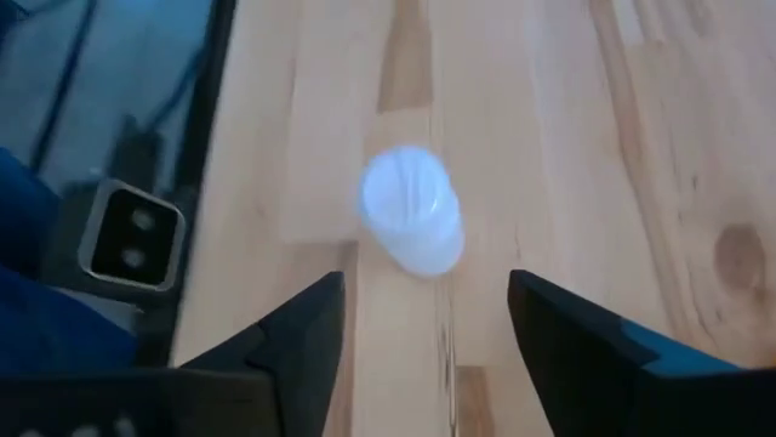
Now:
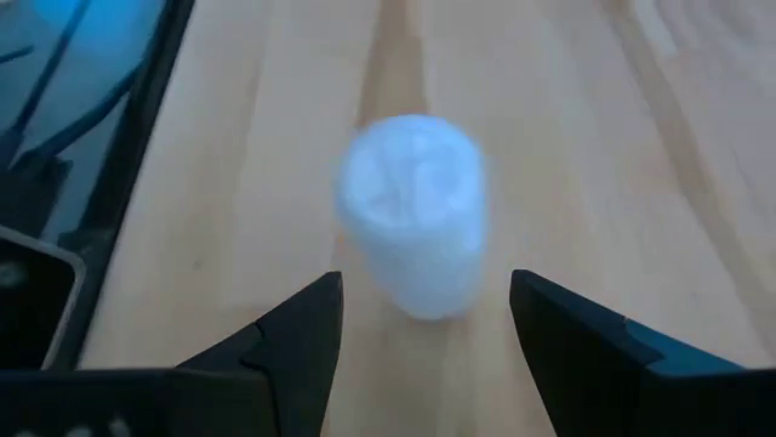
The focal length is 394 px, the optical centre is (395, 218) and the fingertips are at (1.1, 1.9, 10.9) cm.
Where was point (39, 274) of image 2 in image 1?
[158, 221]
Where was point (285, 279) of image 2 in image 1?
[326, 224]
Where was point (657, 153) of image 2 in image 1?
[609, 131]
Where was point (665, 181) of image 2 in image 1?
[611, 154]
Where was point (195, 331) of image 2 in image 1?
[264, 260]
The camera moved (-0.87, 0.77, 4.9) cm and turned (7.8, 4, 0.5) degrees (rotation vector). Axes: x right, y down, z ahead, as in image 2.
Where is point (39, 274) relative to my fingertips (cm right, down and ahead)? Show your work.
Match in image 1: (158, 221)
Lens distortion: small
With the camera's turn undone = (158, 221) rotated by (-7.8, -4, -0.5) degrees = (116, 279)
Parallax in x = 116 − 39 = 77 px
Pixels from centre = 116 − 395 = -279 px
Depth = (focal length × move right − pixels from centre × move ahead) ÷ parallax = (394 × (-0.87) − (-279) × 4.9) ÷ 77 = (-342.78 − (-1367.1)) ÷ 77 = 1024.32 ÷ 77 = 13.3 cm
Right of the camera ≈ -12.2 cm
Down from the camera ≈ 1.9 cm
From the fingertips = (right, down, depth) − fingertips = (-12.2, 1.9, 13.3) − (1.1, 1.9, 10.9) = (-13.3, 0.0, 2.4) cm
Between the fingers? no
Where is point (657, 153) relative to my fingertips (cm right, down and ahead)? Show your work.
Match in image 1: (609, 131)
Lens distortion: small
With the camera's turn undone = (609, 131) rotated by (-7.8, -4, -0.5) degrees = (570, 186)
Parallax in x = 570 − 657 = -87 px
Pixels from centre = 570 − 395 = 175 px
Depth = (focal length × move right − pixels from centre × move ahead) ÷ parallax = (394 × (-0.87) − 175 × 4.9) ÷ (-87) = (-342.78 − 857.5) ÷ (-87) = -1200.28 ÷ (-87) = 13.8 cm
Right of the camera = (x − centre x) × depth ÷ focal length = (657 − 395) × 13.8 ÷ 394 = 9.2 cm
Down from the camera = (y − centre y) × depth ÷ focal length = (153 − 218) × 13.8 ÷ 394 = -2.3 cm
From the fingertips = (right, down, depth) − fingertips = (9.2, -2.3, 13.8) − (1.1, 1.9, 10.9) = (8.1, -4.2, 2.9) cm
Between the fingers? no
